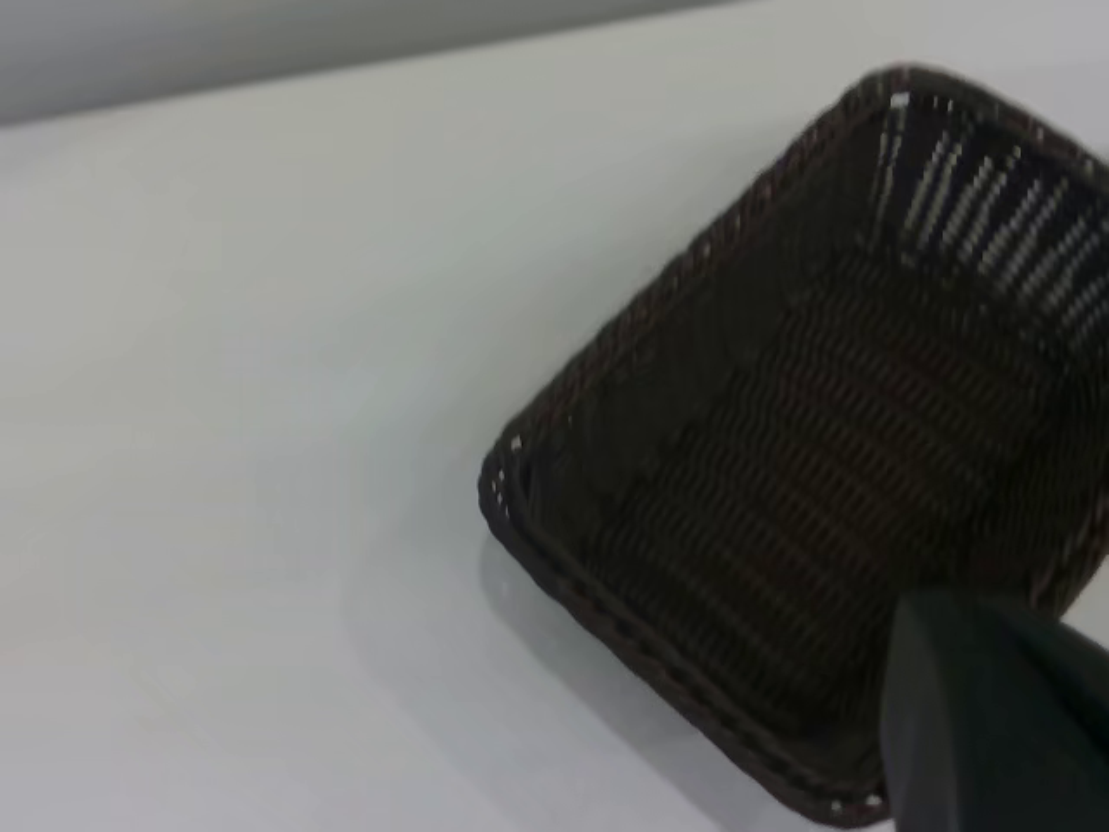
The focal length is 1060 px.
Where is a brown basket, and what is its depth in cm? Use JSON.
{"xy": [844, 411], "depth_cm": 51.3}
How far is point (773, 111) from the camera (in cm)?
61.2
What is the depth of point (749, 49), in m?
0.636
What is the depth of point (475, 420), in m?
0.530
